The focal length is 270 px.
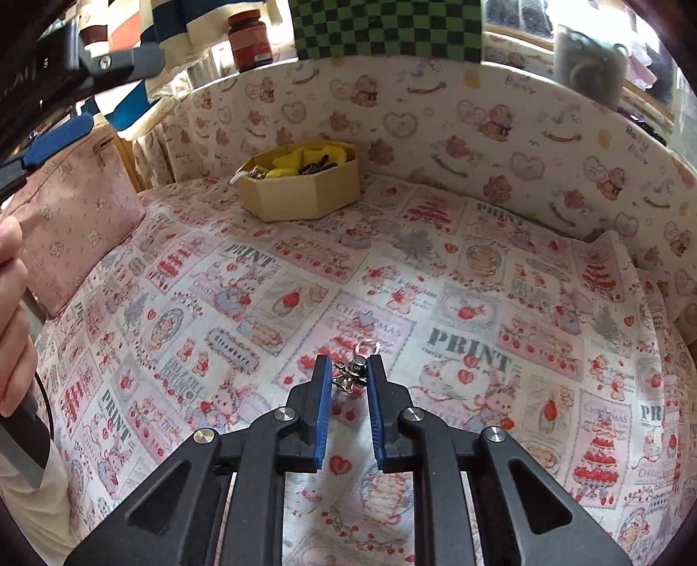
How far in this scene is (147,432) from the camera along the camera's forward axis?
11.2cm

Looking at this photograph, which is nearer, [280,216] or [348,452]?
[348,452]

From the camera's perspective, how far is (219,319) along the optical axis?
0.543 ft

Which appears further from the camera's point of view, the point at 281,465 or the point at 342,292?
the point at 342,292

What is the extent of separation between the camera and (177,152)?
39.7cm

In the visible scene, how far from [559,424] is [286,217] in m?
0.255

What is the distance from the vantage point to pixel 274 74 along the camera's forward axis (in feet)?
0.753

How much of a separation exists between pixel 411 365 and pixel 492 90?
9.25 inches

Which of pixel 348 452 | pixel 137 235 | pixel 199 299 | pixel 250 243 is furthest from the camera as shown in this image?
pixel 137 235

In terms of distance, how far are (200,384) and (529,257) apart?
25.9 centimetres

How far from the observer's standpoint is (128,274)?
0.213 meters

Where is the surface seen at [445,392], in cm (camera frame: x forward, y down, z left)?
(12.7, 5.1, -5.1)

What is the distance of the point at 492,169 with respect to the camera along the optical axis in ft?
0.709

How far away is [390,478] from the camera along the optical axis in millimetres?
101

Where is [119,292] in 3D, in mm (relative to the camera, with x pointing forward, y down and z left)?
(198, -1, 233)

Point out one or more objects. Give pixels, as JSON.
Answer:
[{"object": "ring", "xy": [353, 370]}]

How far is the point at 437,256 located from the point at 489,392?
0.106 m

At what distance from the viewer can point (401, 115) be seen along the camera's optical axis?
221mm
